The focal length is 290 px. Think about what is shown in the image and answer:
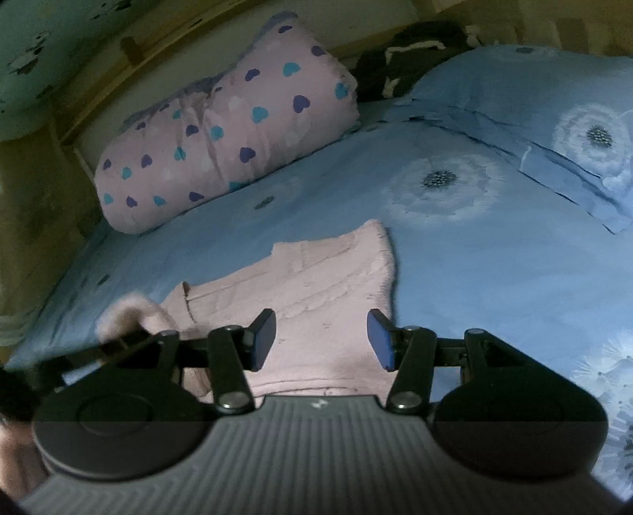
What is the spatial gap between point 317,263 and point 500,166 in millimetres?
288

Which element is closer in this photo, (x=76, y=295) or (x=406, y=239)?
(x=406, y=239)

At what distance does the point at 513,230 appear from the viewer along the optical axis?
25.8 centimetres

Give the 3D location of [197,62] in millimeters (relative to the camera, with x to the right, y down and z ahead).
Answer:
(-567, -842, 1067)

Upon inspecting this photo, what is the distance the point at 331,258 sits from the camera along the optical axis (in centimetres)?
33.2

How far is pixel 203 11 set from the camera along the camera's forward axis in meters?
0.936

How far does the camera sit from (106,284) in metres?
0.693

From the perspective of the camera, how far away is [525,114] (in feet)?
1.086

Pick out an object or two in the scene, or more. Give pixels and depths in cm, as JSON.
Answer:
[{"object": "blue bedsheet", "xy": [454, 285], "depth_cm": 24.4}, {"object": "blue pillow", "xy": [554, 118], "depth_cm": 27.5}, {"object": "small pink knitted sweater", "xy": [316, 293], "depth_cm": 30.4}]

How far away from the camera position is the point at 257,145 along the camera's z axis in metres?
0.696

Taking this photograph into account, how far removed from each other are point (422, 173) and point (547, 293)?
287 millimetres

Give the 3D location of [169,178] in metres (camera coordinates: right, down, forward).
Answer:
(-0.427, -0.192, 0.732)

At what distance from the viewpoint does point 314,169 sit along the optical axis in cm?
65.5

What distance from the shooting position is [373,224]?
33.0 centimetres

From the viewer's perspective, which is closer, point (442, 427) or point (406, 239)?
point (442, 427)

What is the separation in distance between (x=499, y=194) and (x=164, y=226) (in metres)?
0.900

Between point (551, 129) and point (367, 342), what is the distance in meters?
0.358

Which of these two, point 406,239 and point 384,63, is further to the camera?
point 384,63
